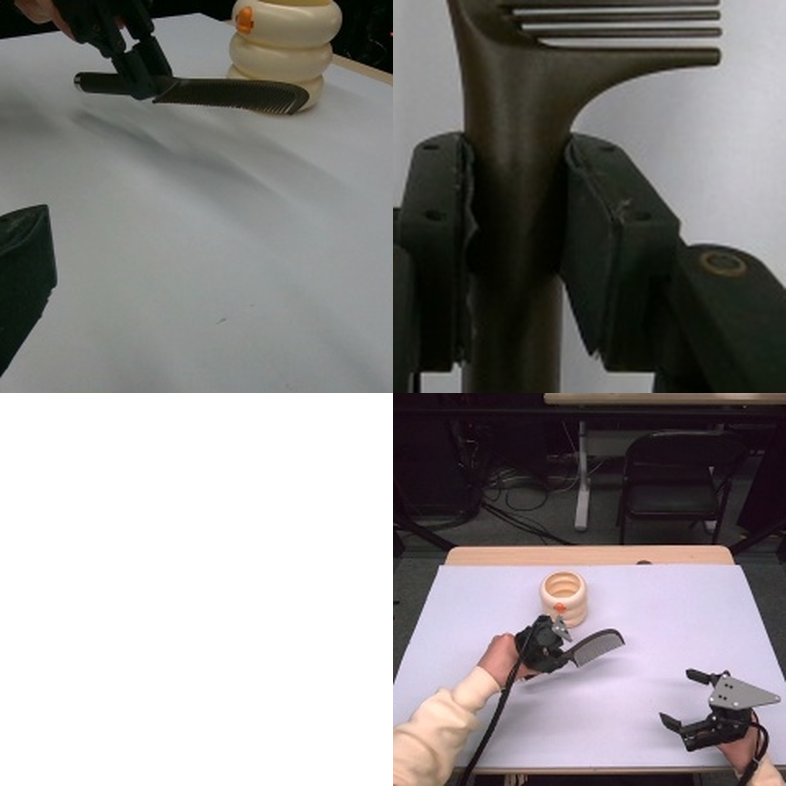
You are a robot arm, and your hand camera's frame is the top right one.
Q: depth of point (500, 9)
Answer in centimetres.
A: 8.4cm
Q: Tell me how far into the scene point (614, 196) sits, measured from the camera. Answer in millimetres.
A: 84mm
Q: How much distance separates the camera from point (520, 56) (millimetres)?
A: 84mm
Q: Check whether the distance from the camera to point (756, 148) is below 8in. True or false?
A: true
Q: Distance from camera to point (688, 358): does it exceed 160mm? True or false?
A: false
